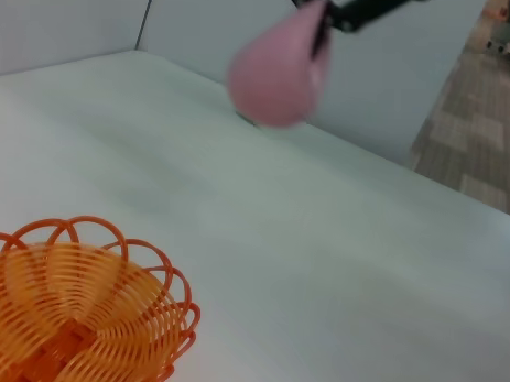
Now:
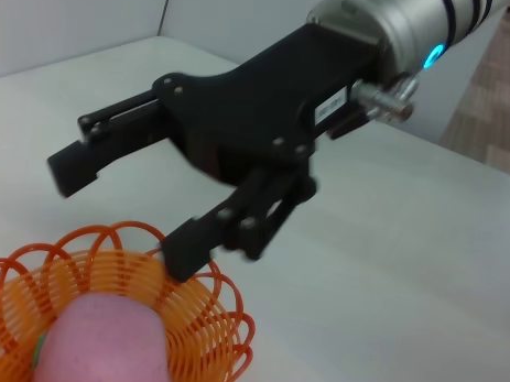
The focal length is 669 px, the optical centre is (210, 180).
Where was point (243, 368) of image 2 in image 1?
[185, 348]
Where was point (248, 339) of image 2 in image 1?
[193, 325]
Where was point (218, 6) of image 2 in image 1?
[194, 23]
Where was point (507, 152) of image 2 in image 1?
[481, 182]
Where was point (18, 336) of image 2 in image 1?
out of view
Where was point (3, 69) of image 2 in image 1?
out of view
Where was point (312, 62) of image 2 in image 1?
moved
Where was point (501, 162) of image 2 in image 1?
[475, 191]
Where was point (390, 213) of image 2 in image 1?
[347, 225]
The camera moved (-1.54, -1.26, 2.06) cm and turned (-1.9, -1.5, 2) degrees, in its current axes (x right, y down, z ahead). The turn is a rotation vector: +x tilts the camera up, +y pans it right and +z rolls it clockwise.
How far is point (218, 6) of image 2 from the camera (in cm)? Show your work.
In image 1: (194, 23)
Lens distortion: small
Without the rotation = (194, 23) rotated by (1.9, 1.5, -2) degrees = (206, 0)
Parallax in x = 206 − 218 = -12 px
Pixels from centre = 206 − 210 = -4 px
Depth = (focal length × move right − pixels from centre × move ahead) / parallax = (669 × (-1.54) − (-4) × 2.06) / (-12) = (-1030.26 − (-8.24)) / (-12) = -1022.02 / (-12) = 85.2 cm
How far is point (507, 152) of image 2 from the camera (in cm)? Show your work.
In image 1: (481, 182)
Lens distortion: small
Without the rotation = (481, 182) rotated by (1.9, 1.5, -2) degrees = (501, 150)
Parallax in x = 501 − 507 = -6 px, too small to triangulate
Depth by eye ≈ 333.0 cm
